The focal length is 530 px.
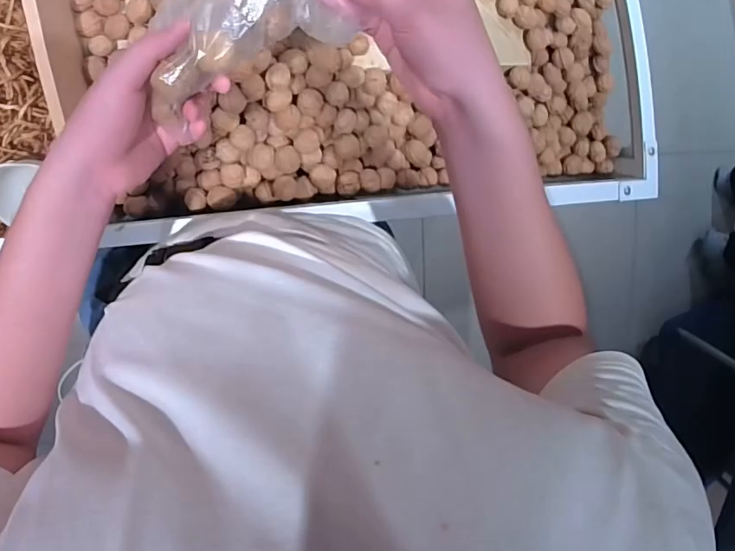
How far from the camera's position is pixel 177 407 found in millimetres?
278

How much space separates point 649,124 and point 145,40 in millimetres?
642

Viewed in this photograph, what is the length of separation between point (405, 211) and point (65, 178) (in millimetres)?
385

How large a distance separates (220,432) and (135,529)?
0.070 meters

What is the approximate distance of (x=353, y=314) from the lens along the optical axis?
1.029ft

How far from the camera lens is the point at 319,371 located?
28.2cm

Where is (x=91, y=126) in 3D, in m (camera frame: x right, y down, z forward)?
(-0.170, -0.095, 0.291)

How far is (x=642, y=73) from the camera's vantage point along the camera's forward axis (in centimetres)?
61.4

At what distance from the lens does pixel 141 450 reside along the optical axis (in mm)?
251

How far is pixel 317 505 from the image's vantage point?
22.3cm

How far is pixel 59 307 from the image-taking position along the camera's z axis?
0.330m

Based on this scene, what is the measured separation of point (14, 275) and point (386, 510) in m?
0.280

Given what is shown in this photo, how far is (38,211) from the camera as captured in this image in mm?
300

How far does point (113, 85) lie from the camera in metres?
0.284

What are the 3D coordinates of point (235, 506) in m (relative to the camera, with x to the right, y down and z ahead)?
(-0.056, 0.110, 0.227)

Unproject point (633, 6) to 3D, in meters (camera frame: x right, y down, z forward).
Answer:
(0.388, -0.338, 0.587)
